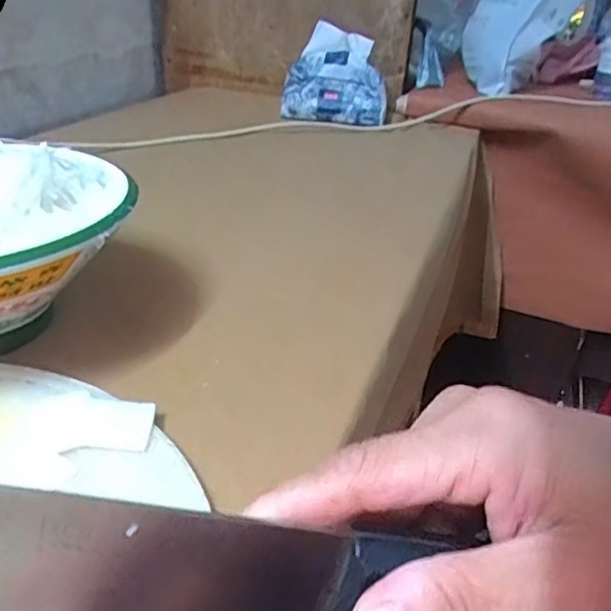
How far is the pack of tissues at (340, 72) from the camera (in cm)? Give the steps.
Endpoints: (280, 101), (387, 101)
Physical size ~ 18.3 cm
Size in pixels = 387 - 280 = 107 px
Focal length ~ 610 px
Depth = focal length * physical size / size in pixels = 610 * 18.3 / 107 = 104.3 cm
